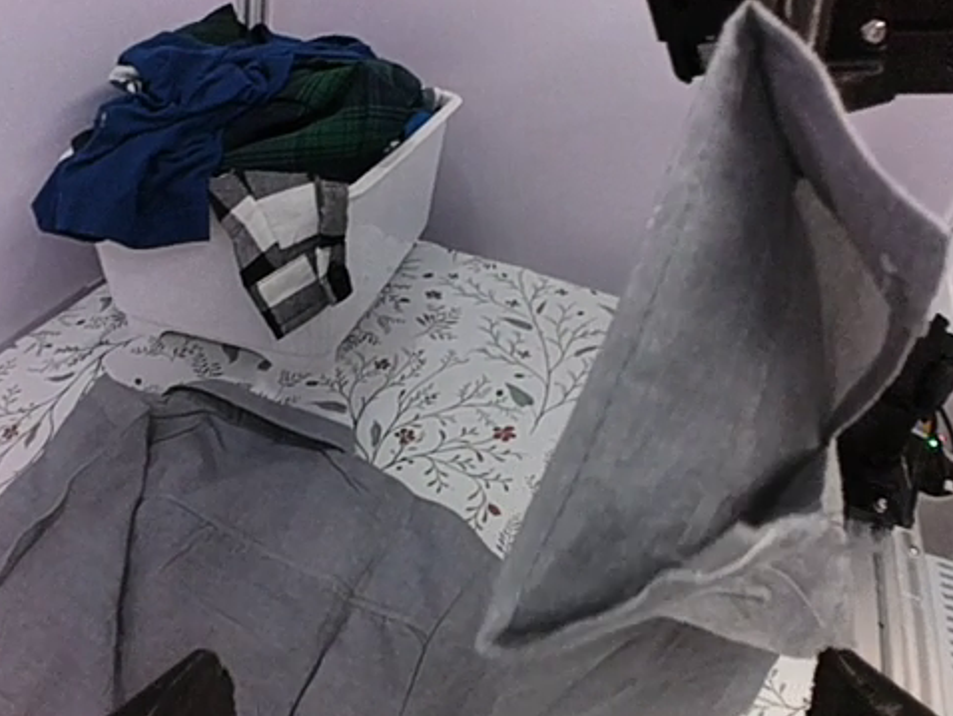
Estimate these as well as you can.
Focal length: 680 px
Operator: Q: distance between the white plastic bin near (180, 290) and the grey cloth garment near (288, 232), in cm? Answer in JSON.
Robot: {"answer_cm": 14.6}
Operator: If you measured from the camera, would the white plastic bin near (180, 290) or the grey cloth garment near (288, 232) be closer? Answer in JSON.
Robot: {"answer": "grey cloth garment"}
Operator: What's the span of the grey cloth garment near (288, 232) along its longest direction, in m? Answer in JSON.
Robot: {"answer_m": 0.110}
